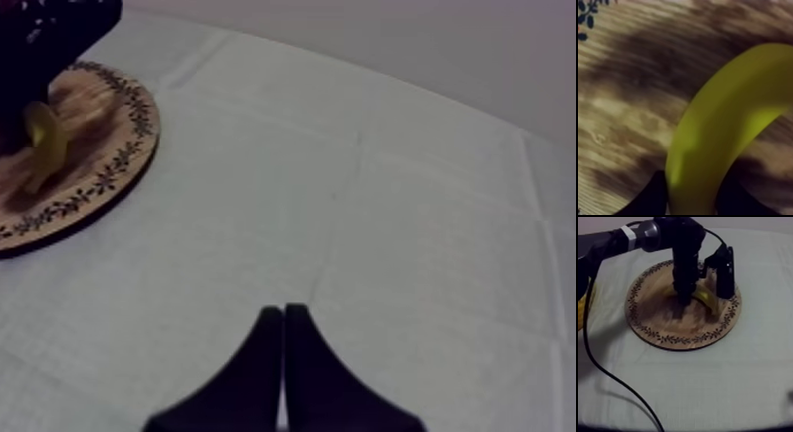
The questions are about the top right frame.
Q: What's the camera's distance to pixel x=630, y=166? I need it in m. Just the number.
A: 0.18
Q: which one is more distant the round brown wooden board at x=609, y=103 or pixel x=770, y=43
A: round brown wooden board at x=609, y=103
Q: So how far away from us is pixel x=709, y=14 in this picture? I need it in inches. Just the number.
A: 5
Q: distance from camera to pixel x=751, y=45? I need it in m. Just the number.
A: 0.12
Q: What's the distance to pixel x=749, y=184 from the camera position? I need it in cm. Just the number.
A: 16
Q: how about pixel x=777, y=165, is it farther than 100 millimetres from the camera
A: Yes
